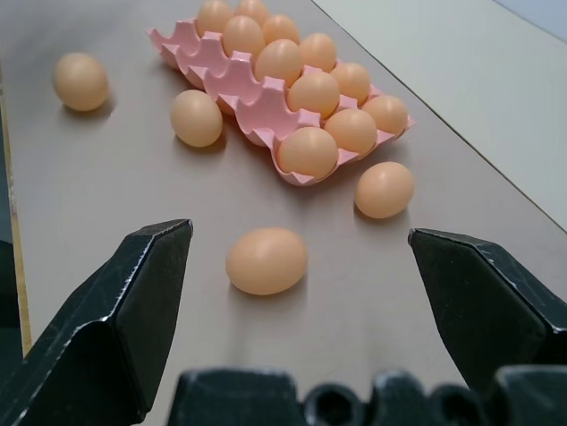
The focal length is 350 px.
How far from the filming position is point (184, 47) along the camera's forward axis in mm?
343

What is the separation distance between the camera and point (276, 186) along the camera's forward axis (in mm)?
267

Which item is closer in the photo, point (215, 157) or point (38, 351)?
point (38, 351)

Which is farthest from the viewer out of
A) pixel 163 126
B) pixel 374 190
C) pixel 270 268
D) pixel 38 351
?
pixel 163 126

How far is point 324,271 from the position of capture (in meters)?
0.224

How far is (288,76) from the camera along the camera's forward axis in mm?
300

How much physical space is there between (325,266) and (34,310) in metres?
0.167

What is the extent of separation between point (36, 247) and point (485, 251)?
0.234 m

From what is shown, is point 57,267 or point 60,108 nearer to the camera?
point 57,267

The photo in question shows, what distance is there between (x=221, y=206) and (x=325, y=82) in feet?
0.427

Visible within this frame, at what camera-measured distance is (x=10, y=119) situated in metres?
0.269

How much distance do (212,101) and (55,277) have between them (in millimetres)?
160

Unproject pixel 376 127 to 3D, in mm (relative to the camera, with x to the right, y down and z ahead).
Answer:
(70, -65, 268)

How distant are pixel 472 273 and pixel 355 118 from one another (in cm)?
20.8

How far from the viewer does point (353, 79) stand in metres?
0.302

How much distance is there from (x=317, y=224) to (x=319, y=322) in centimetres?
7.1

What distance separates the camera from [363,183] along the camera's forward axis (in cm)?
25.1

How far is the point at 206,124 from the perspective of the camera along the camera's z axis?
0.844ft

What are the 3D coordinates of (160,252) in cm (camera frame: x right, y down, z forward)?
(-2.6, 0.8, 7.4)

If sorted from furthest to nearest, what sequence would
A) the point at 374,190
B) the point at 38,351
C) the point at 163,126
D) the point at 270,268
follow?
the point at 163,126
the point at 374,190
the point at 270,268
the point at 38,351

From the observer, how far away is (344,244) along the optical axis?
240mm

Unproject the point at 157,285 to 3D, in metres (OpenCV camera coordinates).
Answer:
(-0.026, 0.015, 0.072)

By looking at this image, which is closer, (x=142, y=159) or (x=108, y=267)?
(x=108, y=267)
